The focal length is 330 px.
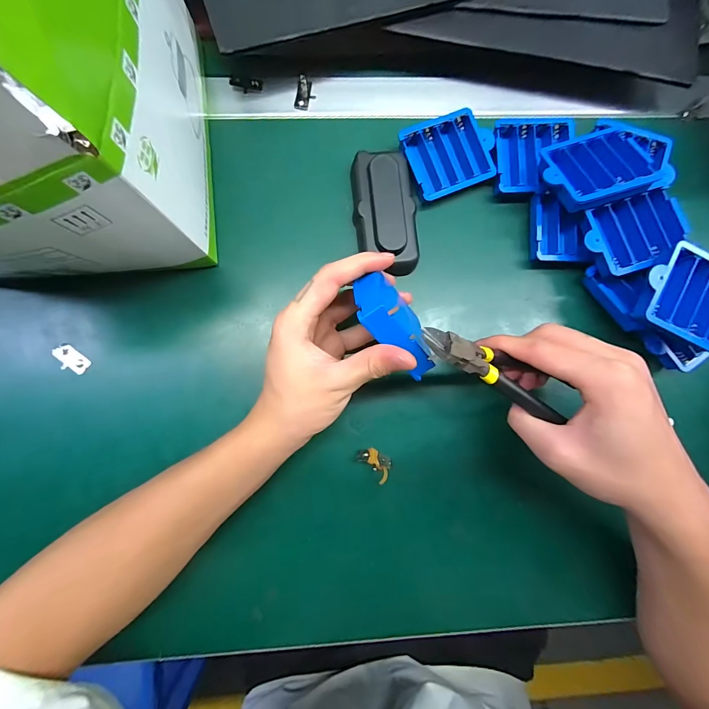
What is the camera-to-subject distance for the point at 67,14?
0.126 m

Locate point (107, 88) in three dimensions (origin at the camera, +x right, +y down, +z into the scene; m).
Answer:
(-0.111, -0.119, 0.147)

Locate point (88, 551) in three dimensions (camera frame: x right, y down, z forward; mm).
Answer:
(-161, 119, 198)

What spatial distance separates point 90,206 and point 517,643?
1.861 ft

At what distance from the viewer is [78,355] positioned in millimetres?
271

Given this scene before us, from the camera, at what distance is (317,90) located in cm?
30.2

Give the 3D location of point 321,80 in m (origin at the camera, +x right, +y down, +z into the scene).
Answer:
(-0.030, -0.252, 0.303)

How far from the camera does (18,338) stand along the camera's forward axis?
0.269 meters

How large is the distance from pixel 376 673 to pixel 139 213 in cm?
45.4

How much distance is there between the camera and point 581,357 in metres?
0.192

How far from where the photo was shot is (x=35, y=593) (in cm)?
18.8

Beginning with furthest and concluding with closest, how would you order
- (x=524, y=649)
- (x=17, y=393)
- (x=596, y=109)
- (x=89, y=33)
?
(x=524, y=649), (x=596, y=109), (x=17, y=393), (x=89, y=33)

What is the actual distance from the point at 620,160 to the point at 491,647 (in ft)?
1.674

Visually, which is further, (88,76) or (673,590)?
(673,590)

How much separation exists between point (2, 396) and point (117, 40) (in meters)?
0.268

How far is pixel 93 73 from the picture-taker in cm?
13.9

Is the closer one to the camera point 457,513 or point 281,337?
point 281,337

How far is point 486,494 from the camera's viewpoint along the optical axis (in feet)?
0.871

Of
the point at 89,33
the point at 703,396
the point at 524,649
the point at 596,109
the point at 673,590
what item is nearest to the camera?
the point at 89,33

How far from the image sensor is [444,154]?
292mm

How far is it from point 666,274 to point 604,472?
16.3 centimetres

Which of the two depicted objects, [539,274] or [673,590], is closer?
[673,590]

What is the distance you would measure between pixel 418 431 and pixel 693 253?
0.244 m
